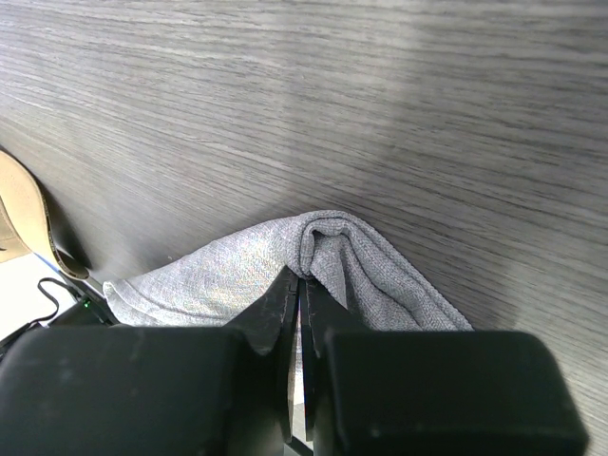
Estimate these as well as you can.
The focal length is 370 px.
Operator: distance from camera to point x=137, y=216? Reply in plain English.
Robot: Point x=137, y=216 lies at roughly 25.2 cm from the camera.
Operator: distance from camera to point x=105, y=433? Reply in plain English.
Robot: Point x=105, y=433 lies at roughly 2.9 cm from the camera.
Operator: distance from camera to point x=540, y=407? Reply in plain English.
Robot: Point x=540, y=407 lies at roughly 3.1 cm from the camera.
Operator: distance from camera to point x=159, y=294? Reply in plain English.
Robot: Point x=159, y=294 lies at roughly 23.7 cm from the camera.
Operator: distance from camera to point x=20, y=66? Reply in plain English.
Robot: Point x=20, y=66 lies at roughly 22.9 cm from the camera.
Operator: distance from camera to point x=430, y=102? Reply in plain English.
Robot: Point x=430, y=102 lies at roughly 8.8 cm from the camera.
